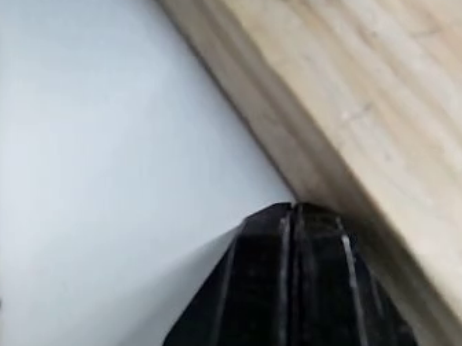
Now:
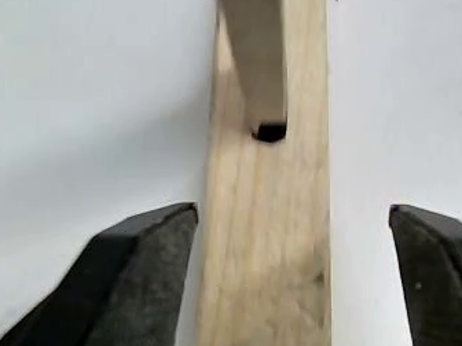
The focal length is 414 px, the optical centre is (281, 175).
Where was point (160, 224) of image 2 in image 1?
on the gripper
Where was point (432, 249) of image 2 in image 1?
on the gripper
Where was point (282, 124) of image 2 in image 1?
moved
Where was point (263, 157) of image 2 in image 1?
moved
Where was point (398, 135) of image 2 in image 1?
out of view
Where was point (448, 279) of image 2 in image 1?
on the gripper
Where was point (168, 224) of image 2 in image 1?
on the gripper
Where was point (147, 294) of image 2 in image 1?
on the gripper
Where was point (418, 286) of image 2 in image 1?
on the gripper
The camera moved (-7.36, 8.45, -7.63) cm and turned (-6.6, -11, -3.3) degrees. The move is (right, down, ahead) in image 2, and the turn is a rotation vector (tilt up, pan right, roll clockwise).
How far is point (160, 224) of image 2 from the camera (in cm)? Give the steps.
Same point in image 1: it moves with the camera, so can't triangulate
Depth ≈ 8.0 cm
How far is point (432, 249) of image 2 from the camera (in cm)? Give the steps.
Same point in image 1: it moves with the camera, so can't triangulate
Depth ≈ 7.5 cm
